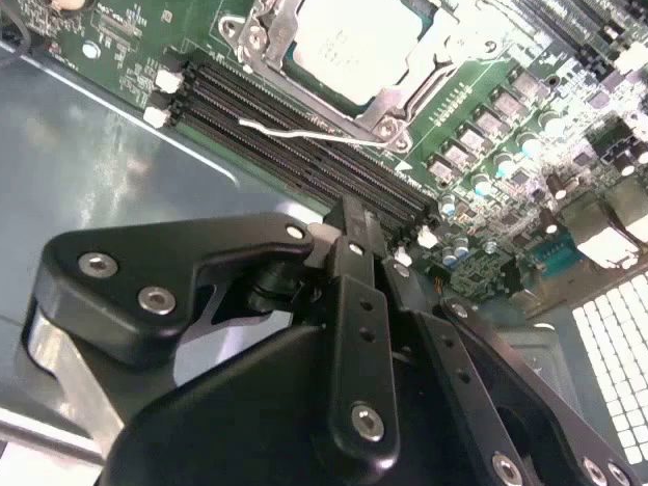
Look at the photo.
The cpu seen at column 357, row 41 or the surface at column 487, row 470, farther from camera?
the cpu seen at column 357, row 41
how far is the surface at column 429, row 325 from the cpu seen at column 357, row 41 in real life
~4.9 inches
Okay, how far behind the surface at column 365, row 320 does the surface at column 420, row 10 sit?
~2.8 inches
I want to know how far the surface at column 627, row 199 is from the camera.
~7.5 inches
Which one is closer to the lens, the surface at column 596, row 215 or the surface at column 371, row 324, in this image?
the surface at column 371, row 324
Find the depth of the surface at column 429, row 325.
~3.8 inches
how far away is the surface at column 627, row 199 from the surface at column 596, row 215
~0.6 inches
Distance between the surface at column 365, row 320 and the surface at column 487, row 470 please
~1.3 inches
